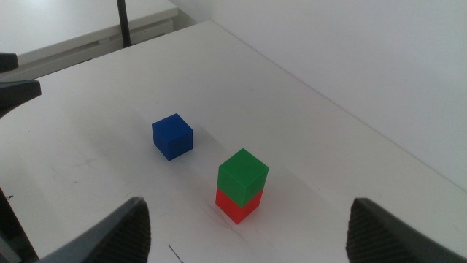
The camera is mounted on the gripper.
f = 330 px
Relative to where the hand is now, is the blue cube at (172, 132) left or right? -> Left
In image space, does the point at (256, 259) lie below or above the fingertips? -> Below
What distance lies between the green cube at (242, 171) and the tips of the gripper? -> Approximately 0.318 metres
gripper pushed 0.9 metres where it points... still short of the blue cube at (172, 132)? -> No
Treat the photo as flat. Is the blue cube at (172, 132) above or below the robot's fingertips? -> Above
